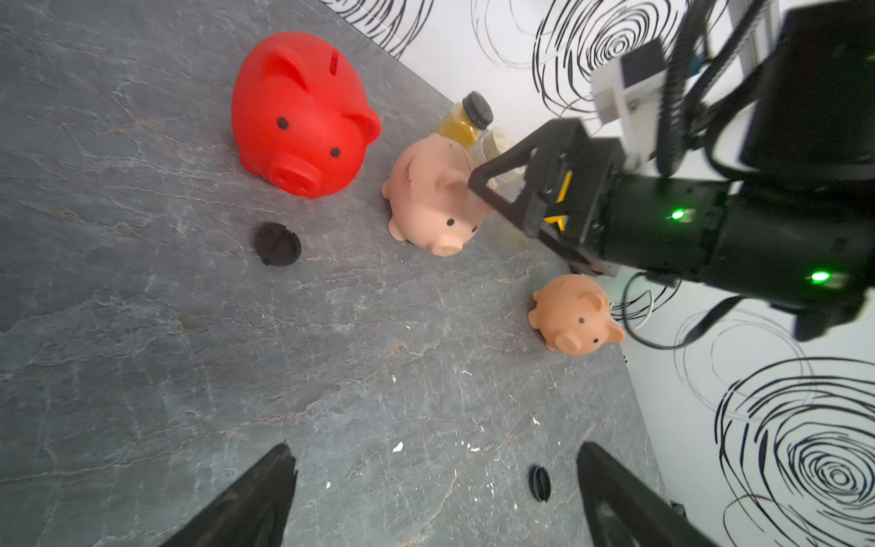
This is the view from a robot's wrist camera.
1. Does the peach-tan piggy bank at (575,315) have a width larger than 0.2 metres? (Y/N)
N
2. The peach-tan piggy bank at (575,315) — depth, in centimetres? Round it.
About 42 centimetres from the camera.
